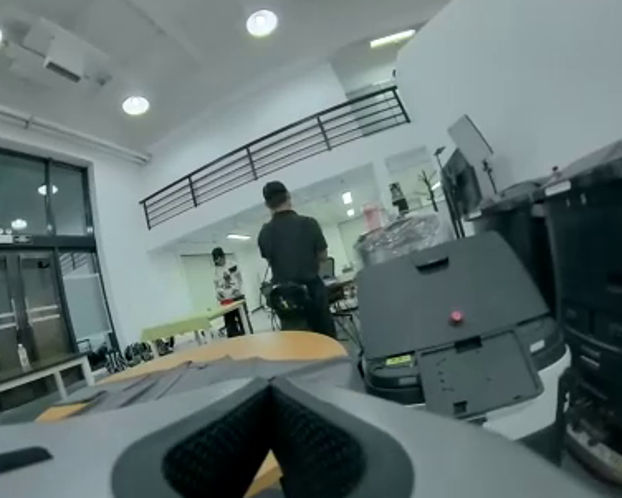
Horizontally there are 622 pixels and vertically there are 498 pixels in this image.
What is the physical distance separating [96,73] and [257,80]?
324.0cm

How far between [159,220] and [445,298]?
6.15 metres

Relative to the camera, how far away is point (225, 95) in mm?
4800

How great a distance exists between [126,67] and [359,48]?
4829mm

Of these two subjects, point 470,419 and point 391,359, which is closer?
point 470,419

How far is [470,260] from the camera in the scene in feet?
2.35

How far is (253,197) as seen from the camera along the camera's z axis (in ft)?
15.24

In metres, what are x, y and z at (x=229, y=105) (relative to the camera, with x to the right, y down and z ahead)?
(-1.740, -3.257, 4.959)

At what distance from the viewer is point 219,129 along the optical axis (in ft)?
16.32

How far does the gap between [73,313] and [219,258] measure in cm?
312.9

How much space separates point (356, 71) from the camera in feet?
17.47

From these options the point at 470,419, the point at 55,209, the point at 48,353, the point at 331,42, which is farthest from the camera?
the point at 331,42

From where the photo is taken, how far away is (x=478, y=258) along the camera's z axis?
2.322ft

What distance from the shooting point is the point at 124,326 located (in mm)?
4052

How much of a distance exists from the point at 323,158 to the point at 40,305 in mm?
5646

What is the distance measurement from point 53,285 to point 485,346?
18.238 ft

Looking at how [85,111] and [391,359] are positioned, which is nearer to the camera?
[391,359]

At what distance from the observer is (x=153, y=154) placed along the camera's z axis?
17.580ft

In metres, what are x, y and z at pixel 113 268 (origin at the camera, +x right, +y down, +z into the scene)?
(-4.036, 0.390, 4.148)

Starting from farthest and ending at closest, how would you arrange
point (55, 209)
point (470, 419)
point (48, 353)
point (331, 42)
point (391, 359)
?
point (331, 42) → point (55, 209) → point (48, 353) → point (391, 359) → point (470, 419)

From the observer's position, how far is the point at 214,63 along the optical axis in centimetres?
425.5

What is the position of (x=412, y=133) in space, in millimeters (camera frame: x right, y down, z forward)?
(1757, -1946, 3986)
